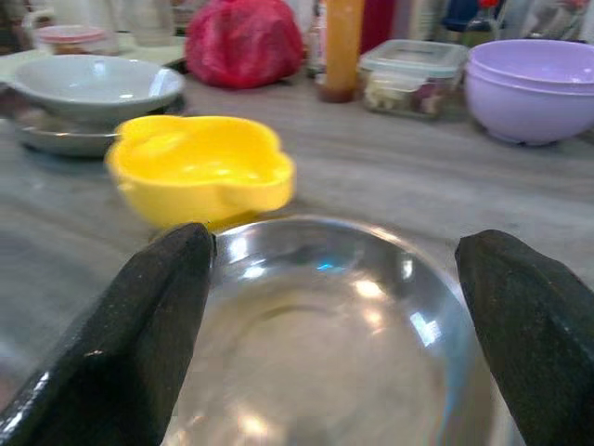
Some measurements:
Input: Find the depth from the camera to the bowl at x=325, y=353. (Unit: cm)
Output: It's about 18.7 cm away.
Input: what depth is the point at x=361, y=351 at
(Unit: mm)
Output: Depth: 186 mm.
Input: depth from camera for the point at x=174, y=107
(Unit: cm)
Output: It's roughly 38.2 cm from the lens.
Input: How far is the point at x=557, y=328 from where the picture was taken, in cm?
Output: I'd estimate 6.1 cm.
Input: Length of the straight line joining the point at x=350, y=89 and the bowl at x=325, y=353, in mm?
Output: Close to 382 mm.
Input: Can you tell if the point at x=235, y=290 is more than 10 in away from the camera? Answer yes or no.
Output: No
